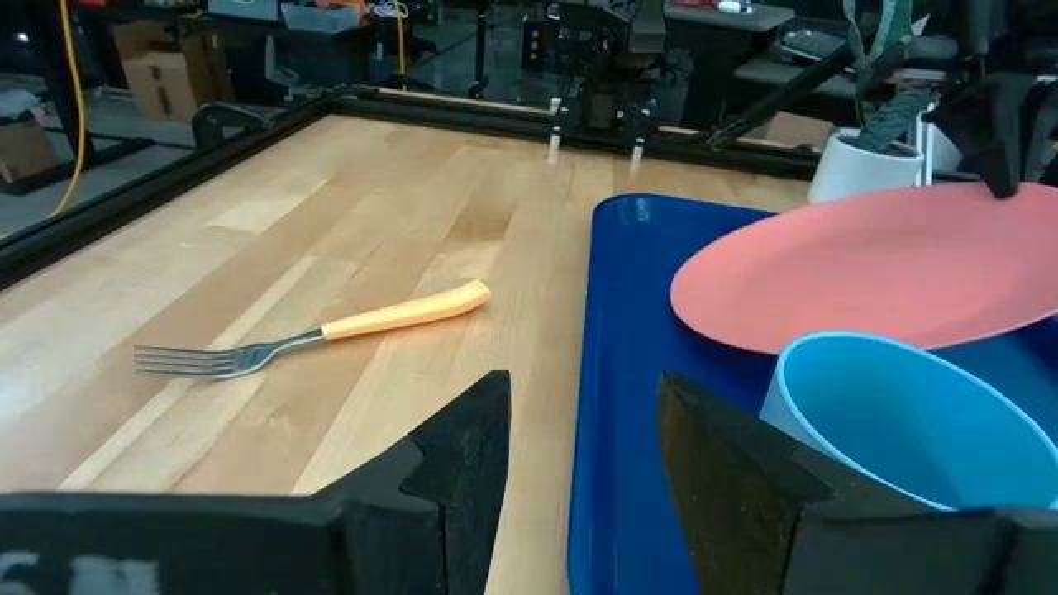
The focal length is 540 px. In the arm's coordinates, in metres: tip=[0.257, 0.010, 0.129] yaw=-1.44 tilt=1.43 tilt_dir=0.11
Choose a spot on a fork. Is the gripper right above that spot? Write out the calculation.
Fork: at (314, 337)
Where the gripper would land: below the picture
Offset right in the picture ≈ -0.127 m
Offset up in the picture ≈ 0.181 m
Picture right, in the arm's axes = (cos(yaw), sin(yaw)) = (cos(-1.44), sin(-1.44)) = (0.130, -0.991)
Picture up, in the arm's axes = (-sin(yaw), cos(yaw)) = (0.991, 0.130)
Move = offset right × picture right + offset up × picture up = -0.127 × (0.130, -0.991) + 0.181 × (0.991, 0.130) = (0.163, 0.149) m
Goal = tip + move = (0.257, 0.010) + (0.163, 0.149) = (0.420, 0.159) m
Length of the move = √(0.163² + 0.149²) = 0.221 m
Lined up (within 0.02 m)? 0.221 ≥ 0.02, so no
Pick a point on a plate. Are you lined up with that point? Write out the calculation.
Plate: at (875, 271)
Where the gripper would land: below the picture
Offset right in the picture ≈ 0.222 m
Offset up in the picture ≈ 0.232 m
Picture right, in the arm's axes = (cos(yaw), sin(yaw)) = (cos(-1.44), sin(-1.44)) = (0.130, -0.991)
Picture up, in the arm's axes = (-sin(yaw), cos(yaw)) = (0.991, 0.130)
Move = offset right × picture right + offset up × picture up = 0.222 × (0.130, -0.991) + 0.232 × (0.991, 0.130) = (0.259, -0.190) m
Goal = tip + move = (0.257, 0.010) + (0.259, -0.190) = (0.516, -0.180) m
Length of the move = √(0.259² + (-0.190)²) = 0.321 m
Lined up (within 0.02 m)? 0.321 ≥ 0.02, so no
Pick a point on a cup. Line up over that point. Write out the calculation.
Cup: at (895, 412)
Where the gripper would land: below the picture
Offset right in the picture ≈ 0.131 m
Offset up in the picture ≈ 0.068 m
Picture right, in the arm's axes = (cos(yaw), sin(yaw)) = (cos(-1.44), sin(-1.44)) = (0.130, -0.991)
Picture up, in the arm's axes = (-sin(yaw), cos(yaw)) = (0.991, 0.130)
Move = offset right × picture right + offset up × picture up = 0.131 × (0.130, -0.991) + 0.068 × (0.991, 0.130) = (0.084, -0.121) m
Goal = tip + move = (0.257, 0.010) + (0.084, -0.121) = (0.341, -0.111) m
Length of the move = √(0.084² + (-0.121)²) = 0.147 m
Lined up to begin with (within 0.02 m)? 0.147 ≥ 0.02, so no
